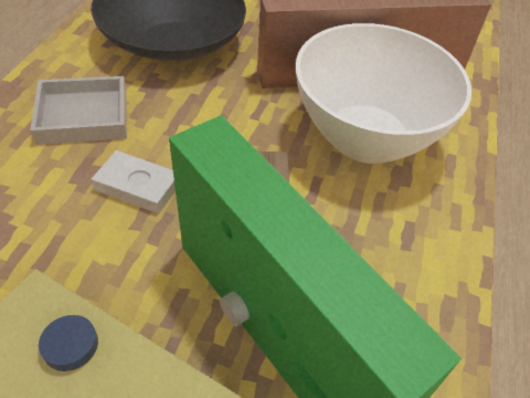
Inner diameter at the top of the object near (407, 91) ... 15.3 cm
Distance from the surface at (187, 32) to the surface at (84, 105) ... 16.4 cm
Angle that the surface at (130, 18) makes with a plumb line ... 60°
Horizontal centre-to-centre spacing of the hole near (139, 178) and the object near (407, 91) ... 22.8 cm
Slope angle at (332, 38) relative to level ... 79°
